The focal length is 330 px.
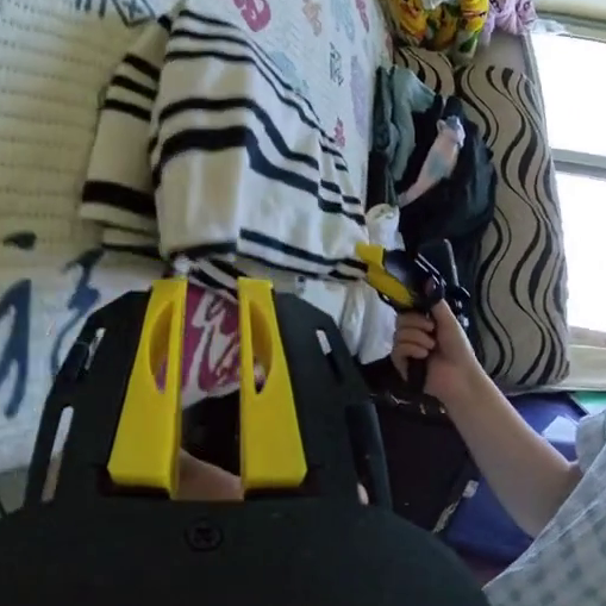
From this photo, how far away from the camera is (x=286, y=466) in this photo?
0.07 metres

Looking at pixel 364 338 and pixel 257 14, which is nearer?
pixel 257 14

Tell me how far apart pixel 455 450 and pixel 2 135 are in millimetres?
846

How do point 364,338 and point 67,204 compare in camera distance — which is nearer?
point 67,204

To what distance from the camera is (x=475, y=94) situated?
87.8 cm

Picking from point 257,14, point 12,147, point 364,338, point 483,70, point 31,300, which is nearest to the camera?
point 12,147

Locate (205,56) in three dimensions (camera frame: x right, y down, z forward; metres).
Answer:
(-0.046, -0.135, 0.146)

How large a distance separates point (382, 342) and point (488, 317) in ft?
1.39

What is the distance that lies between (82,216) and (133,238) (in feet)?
0.11

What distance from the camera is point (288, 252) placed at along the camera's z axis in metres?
0.23

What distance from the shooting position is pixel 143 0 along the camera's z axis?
0.14m

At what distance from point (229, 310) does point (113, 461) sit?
231mm

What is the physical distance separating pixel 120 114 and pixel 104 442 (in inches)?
6.60

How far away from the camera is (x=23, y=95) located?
0.10 metres

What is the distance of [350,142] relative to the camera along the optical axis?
1.690ft

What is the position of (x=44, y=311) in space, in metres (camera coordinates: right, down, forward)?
(-0.133, 0.007, 0.139)

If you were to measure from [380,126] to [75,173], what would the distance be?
67.6 cm

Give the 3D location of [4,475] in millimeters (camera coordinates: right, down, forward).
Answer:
(-160, 107, 124)

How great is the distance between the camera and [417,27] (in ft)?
2.71

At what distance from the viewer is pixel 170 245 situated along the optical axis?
0.484 ft

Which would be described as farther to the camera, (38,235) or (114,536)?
(38,235)

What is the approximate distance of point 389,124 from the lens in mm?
650

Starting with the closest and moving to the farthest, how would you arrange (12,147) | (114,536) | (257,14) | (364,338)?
(114,536), (12,147), (257,14), (364,338)
